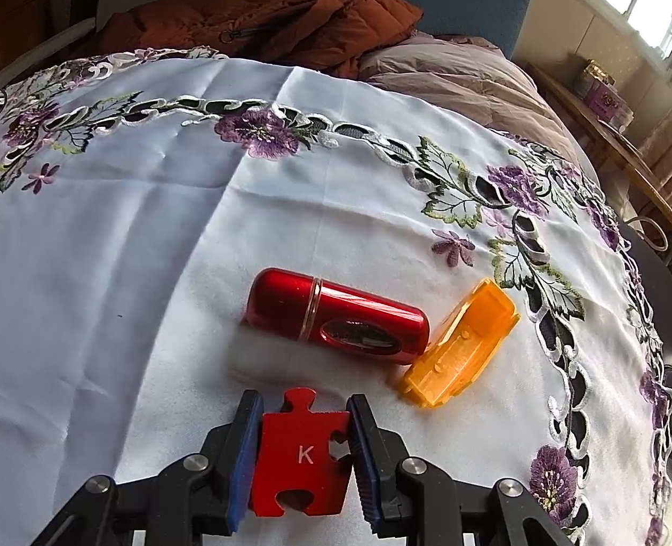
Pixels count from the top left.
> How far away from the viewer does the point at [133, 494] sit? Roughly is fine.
roughly 55 millimetres
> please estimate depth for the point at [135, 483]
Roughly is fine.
roughly 59 millimetres
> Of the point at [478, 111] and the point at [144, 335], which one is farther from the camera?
the point at [478, 111]
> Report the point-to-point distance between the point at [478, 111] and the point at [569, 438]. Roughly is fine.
roughly 378 millimetres
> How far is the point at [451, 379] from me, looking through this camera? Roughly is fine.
roughly 134 millimetres
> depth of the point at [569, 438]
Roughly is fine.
roughly 132 millimetres
